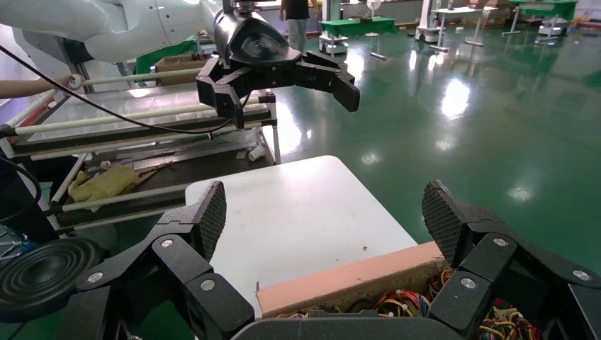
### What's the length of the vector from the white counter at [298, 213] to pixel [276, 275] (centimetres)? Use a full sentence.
The Euclidean distance from the white counter at [298, 213] to pixel [276, 275] measures 23.1 cm.

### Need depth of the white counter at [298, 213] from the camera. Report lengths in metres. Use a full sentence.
The white counter at [298, 213] appears at a camera distance of 0.934 m.

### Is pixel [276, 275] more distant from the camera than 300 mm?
yes

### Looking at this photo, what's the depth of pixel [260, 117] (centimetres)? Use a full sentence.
The z-distance from the camera to pixel [260, 117] is 140.4 cm.

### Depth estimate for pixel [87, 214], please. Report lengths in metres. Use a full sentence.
Measured from the camera, pixel [87, 214] is 1.502 m away.

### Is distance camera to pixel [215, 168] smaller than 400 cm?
yes

